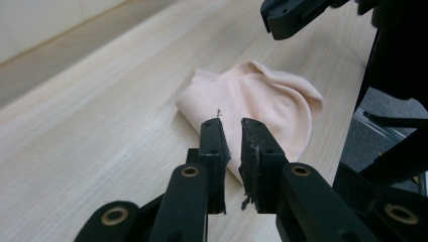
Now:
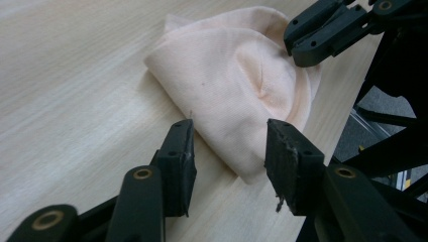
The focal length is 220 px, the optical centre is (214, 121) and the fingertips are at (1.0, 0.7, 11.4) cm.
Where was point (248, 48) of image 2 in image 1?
[250, 90]
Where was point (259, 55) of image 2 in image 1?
[259, 95]
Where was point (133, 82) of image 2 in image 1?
[168, 119]
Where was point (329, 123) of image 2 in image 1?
[333, 136]
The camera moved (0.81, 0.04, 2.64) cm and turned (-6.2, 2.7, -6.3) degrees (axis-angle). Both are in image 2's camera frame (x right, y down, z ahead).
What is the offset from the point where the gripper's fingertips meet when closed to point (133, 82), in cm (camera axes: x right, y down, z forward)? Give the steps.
Match in image 1: (168, 119)
Lens distortion: small
Without the rotation = (168, 119) rotated by (6.2, -2.7, 6.3) degrees = (158, 89)
Parallax in x = 158 - 133 = 25 px
Pixels from centre = 158 - 214 = -56 px
Depth = (focal length * move right - pixels from centre * move ahead) / parallax = (220 * 0.81 - (-56) * 2.64) / 25 = (178.2 - (-147.84)) / 25 = 326.04 / 25 = 13.0 cm
Right of the camera = (x - centre x) * depth / focal length = (133 - 214) * 13.0 / 220 = -4.8 cm
Down from the camera = (y - centre y) * depth / focal length = (82 - 121) * 13.0 / 220 = -2.3 cm
From the fingertips = (right, down, depth) - fingertips = (-4.8, -2.3, 13.0) - (1.0, 0.7, 11.4) = (-5.8, -3.0, 1.6) cm
If I closed now, would that point be between the fingertips? no
